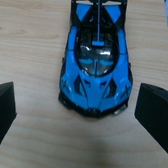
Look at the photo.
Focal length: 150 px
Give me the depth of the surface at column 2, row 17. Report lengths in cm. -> 21.3 centimeters.
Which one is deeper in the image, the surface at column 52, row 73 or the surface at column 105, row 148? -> The surface at column 52, row 73.
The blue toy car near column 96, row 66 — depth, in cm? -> 15.0 centimeters.
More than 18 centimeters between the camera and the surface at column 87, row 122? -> No.
